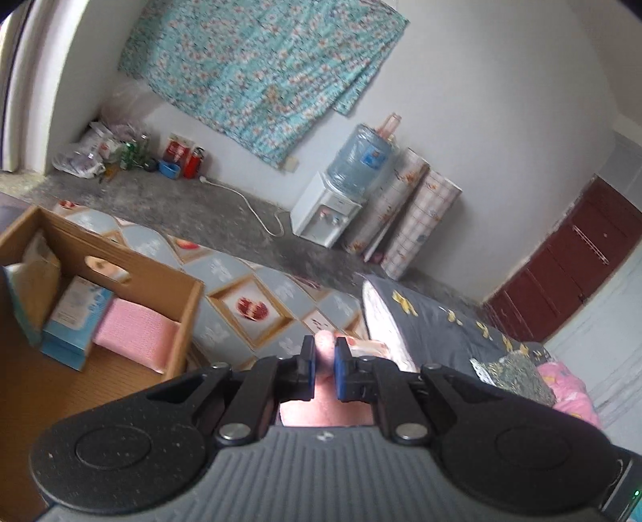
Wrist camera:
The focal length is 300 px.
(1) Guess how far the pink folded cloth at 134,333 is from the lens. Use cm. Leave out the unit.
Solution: 33.9
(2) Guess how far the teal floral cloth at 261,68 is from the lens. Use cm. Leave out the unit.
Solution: 135.7
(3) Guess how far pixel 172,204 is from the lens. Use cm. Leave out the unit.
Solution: 139.3
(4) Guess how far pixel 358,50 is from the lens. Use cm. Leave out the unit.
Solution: 135.5
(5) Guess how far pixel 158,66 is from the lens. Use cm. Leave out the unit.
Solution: 118.7
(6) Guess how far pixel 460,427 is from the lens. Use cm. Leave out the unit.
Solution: 6.1
